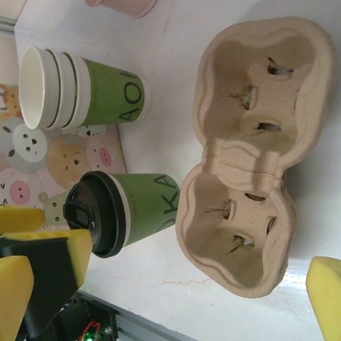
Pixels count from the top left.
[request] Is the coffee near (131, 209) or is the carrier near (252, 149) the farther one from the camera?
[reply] When the coffee near (131, 209) and the carrier near (252, 149) are compared by camera distance, the farther is the coffee.
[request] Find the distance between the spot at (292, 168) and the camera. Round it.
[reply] The spot at (292, 168) has a depth from the camera of 10 in.
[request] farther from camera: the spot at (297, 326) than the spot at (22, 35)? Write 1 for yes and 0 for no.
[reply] 0
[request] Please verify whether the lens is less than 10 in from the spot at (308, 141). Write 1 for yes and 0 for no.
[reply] 1
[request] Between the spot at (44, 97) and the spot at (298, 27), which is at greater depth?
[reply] Between the spot at (298, 27) and the spot at (44, 97), the one that lies farther from the camera is the spot at (44, 97).
